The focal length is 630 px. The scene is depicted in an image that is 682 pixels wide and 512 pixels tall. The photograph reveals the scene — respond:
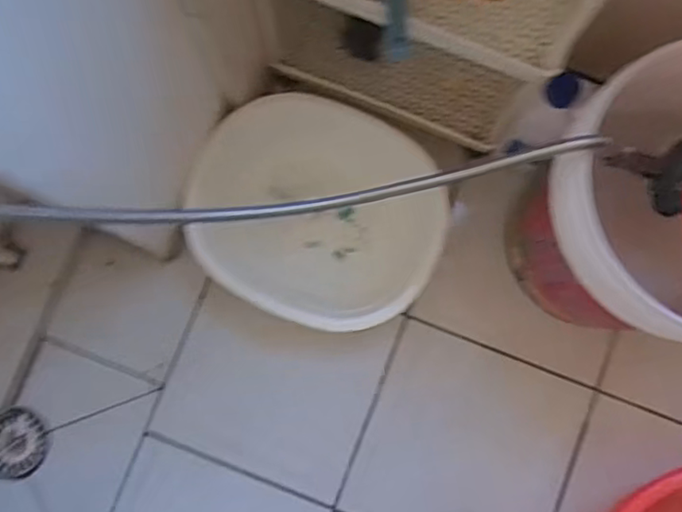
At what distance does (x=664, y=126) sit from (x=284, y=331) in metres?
0.592

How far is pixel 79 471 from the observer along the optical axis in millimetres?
942

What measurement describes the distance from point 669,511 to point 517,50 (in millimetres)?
636

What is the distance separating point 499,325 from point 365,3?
64.4cm

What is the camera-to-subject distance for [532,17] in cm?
70.3

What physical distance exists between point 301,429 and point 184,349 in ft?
0.714

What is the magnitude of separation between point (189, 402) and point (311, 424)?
18.9 centimetres

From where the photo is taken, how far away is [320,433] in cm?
96.9

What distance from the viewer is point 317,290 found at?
0.971 m

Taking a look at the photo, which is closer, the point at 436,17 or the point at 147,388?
the point at 436,17

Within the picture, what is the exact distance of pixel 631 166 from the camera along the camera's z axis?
80.4 centimetres

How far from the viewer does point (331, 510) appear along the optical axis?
940 millimetres

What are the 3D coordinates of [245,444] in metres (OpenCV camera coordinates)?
(-0.146, 0.286, 0.958)

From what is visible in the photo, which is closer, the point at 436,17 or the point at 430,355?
the point at 436,17

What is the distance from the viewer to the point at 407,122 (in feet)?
3.122

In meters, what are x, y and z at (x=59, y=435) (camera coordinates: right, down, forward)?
(-0.428, 0.272, 0.956)

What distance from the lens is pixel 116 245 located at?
37.33 inches

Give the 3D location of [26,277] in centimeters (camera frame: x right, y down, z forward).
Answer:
(-47.4, 3.2, 94.8)

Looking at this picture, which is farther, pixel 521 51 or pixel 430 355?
pixel 430 355

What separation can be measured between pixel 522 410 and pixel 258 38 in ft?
2.186

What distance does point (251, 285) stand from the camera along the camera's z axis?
0.928 metres
